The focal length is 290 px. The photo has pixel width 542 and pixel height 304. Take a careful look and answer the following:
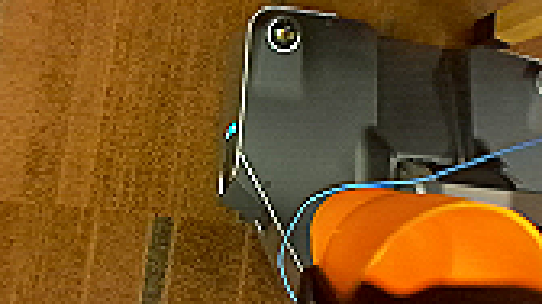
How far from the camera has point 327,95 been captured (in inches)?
18.43

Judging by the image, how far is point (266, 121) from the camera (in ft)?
1.451

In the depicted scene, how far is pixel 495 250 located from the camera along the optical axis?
0.142m

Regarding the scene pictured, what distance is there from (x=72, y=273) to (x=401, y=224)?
775mm

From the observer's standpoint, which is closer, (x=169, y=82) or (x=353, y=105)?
(x=353, y=105)

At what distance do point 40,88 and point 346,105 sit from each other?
664mm

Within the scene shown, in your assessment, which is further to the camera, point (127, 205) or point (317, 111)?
point (127, 205)

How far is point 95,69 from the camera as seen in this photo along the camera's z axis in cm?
67.2

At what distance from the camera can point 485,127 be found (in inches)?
20.91

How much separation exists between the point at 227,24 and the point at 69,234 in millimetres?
615

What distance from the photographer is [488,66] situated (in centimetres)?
54.3

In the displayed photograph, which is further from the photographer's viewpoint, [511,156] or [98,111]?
[98,111]

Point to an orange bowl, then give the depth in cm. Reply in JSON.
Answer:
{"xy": [421, 244], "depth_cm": 16.1}

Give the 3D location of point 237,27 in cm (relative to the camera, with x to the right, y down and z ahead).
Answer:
(-8.4, -31.2, 73.3)

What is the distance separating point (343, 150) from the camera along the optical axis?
1.514 feet

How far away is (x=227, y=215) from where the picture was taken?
2.369ft

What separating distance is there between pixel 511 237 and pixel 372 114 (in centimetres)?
36.4

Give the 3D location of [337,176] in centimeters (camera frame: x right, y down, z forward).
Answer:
(10.4, 3.8, 45.7)
